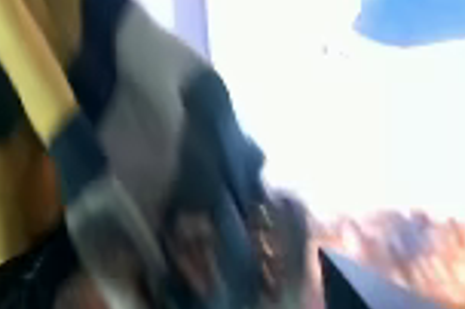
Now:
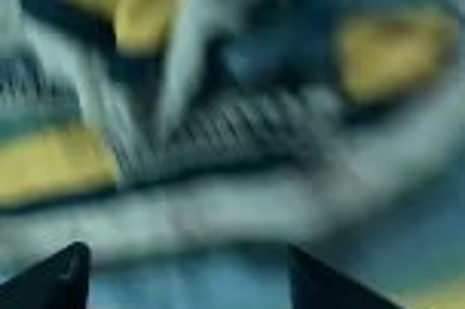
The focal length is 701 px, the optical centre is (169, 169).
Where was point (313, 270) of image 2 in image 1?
on the gripper
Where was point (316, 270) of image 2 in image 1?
on the gripper
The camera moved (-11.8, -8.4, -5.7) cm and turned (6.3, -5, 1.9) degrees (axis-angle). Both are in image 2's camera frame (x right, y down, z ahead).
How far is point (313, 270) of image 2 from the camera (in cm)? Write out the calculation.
In image 1: it moves with the camera, so can't triangulate
Estimated depth ≈ 14.1 cm
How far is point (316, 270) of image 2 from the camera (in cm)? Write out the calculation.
In image 1: it moves with the camera, so can't triangulate
Estimated depth ≈ 14.1 cm
